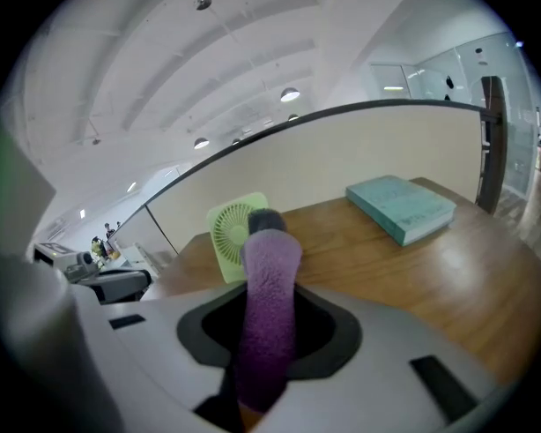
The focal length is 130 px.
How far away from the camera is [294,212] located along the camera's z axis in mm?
432

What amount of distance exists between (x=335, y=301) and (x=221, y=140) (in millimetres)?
6409

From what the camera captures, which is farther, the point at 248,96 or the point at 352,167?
the point at 248,96

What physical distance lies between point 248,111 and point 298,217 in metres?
5.362

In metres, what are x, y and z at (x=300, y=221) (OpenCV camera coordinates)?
(0.086, 0.015, 0.371)

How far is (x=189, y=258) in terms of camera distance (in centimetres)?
42.4

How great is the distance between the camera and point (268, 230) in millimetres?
114

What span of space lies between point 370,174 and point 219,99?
4.762m

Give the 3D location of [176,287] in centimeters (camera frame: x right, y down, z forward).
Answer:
(-26.7, 20.0, 30.8)

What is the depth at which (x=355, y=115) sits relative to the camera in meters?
0.286

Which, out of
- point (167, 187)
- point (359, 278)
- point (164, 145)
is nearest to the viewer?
point (359, 278)

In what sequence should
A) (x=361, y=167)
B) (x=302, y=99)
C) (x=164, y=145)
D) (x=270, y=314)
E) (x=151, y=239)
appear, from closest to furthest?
(x=270, y=314) → (x=361, y=167) → (x=151, y=239) → (x=164, y=145) → (x=302, y=99)

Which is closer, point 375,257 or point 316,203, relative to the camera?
point 375,257

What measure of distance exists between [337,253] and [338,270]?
1.52 inches

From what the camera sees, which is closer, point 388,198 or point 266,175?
point 388,198

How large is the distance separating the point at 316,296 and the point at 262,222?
0.077 metres

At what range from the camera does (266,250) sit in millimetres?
101

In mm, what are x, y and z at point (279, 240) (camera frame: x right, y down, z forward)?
(7, 19, 107)

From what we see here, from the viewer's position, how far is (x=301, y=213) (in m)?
0.410

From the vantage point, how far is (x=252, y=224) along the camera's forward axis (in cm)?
12.9

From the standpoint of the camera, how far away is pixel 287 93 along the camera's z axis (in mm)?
2507

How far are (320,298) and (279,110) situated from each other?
5.774 meters

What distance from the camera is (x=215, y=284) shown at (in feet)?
0.898
